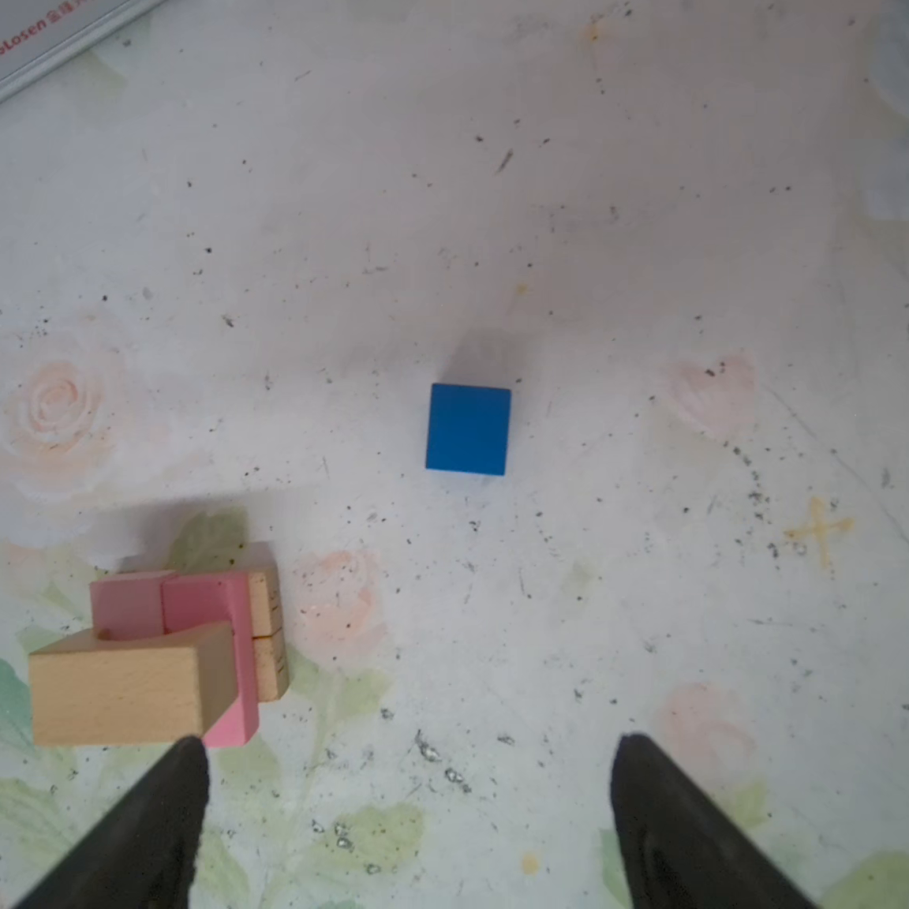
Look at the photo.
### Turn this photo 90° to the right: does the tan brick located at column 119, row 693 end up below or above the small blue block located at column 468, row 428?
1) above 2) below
1) above

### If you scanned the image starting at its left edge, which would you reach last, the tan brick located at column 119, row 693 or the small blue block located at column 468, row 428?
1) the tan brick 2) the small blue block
2) the small blue block

